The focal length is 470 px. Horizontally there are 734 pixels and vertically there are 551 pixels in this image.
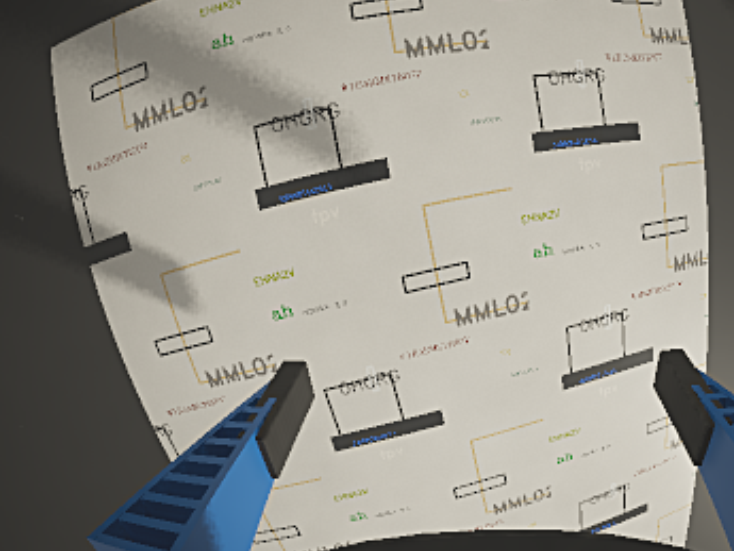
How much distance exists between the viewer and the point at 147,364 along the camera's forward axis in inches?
5.66

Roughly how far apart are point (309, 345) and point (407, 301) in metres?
0.033

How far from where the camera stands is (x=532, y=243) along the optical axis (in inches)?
5.43

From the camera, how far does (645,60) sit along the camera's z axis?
0.406 feet

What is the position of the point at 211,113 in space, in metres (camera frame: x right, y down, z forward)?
(-0.047, -0.046, 0.127)

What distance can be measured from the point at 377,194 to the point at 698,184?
11.2cm

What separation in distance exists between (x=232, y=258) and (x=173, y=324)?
30 millimetres

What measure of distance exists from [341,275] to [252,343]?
0.116 feet

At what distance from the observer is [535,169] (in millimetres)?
132

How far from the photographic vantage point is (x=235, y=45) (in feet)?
0.403

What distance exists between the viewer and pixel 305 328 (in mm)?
142

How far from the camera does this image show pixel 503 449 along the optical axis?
0.155 m

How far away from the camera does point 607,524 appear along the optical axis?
0.168 m

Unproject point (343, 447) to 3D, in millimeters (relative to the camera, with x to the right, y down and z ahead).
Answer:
(-10, 58, 152)

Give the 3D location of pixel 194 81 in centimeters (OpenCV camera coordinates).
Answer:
(-5.2, -5.6, 12.5)

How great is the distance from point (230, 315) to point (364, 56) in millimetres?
85

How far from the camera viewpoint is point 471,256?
0.138 meters
